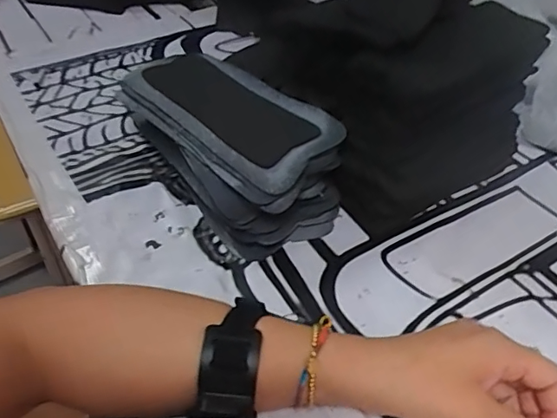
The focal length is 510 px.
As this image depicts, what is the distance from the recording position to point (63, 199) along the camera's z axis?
50.9cm

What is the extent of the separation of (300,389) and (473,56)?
0.957ft

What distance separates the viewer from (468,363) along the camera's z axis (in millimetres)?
303

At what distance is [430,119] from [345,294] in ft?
0.52

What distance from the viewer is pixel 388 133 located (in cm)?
42.7

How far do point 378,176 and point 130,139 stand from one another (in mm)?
293

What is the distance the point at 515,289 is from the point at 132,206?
1.152ft

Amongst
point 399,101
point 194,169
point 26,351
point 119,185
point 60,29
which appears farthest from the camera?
point 60,29

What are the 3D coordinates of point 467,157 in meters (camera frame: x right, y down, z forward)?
(0.183, -0.050, 0.496)

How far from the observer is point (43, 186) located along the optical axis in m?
0.52

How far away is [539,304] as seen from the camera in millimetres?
417

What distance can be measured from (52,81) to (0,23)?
0.30m

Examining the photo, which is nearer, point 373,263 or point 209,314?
point 209,314

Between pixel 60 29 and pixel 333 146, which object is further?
pixel 60 29

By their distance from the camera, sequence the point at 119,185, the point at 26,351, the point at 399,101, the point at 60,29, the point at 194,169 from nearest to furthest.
the point at 26,351, the point at 399,101, the point at 194,169, the point at 119,185, the point at 60,29

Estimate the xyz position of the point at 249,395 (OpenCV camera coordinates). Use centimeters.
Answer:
(-1.8, 11.3, 31.2)

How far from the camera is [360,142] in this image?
1.469 ft

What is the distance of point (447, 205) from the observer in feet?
1.65

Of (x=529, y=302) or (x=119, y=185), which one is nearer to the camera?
(x=529, y=302)

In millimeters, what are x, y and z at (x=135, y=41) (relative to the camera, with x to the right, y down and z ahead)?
(-219, -257, 790)

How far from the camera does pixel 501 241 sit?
18.47 inches

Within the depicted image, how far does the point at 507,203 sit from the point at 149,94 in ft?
1.23

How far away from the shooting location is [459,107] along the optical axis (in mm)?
439
